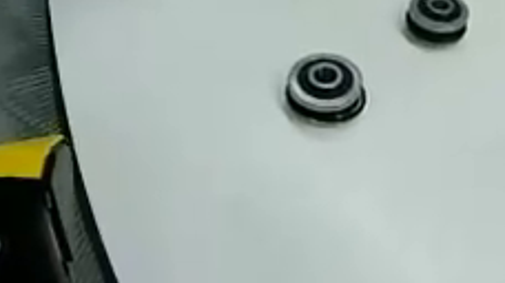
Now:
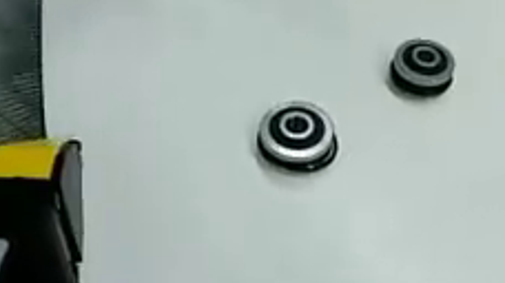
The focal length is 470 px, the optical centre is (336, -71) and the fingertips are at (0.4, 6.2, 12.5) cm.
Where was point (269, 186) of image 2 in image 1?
[300, 138]
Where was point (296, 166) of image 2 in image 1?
[326, 117]
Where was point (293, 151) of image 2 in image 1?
[323, 101]
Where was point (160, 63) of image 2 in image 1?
[173, 31]
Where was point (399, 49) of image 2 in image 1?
[413, 0]
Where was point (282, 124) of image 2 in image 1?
[310, 75]
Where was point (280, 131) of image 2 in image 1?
[309, 82]
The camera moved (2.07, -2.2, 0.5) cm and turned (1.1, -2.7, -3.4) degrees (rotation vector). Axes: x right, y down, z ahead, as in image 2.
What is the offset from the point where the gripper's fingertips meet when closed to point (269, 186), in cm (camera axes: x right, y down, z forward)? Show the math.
Same point in image 1: (300, 138)
Lens distortion: too large to triangulate
Estimated depth: about 22.3 cm
Right of the camera: about -3.6 cm
Down from the camera: about 13.8 cm
Offset = (right, down, depth) - fingertips = (-3.6, 13.8, 22.3) - (0.4, 6.2, 12.5) = (-4.0, 7.6, 9.8) cm
Between the fingers? no
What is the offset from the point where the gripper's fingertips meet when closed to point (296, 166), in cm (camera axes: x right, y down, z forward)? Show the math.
Same point in image 1: (326, 117)
Lens distortion: noticeable, but triangulation still works here
With the camera's turn undone = (326, 117) rotated by (-1.1, 2.7, 3.4) degrees = (337, 127)
Disparity in x = 337 - 296 = 41 px
Pixels from centre = 337 - 336 = 1 px
Depth = (focal length * move right - pixels from centre * move ahead) / disparity = (470 * 2.07 - 1 * 0.5) / 41 = (972.9 - 0.5) / 41 = 972.4 / 41 = 23.7 cm
Right of the camera: about -2.2 cm
Down from the camera: about 13.2 cm
Offset = (right, down, depth) - fingertips = (-2.2, 13.2, 23.7) - (0.4, 6.2, 12.5) = (-2.6, 7.0, 11.2) cm
Between the fingers? no
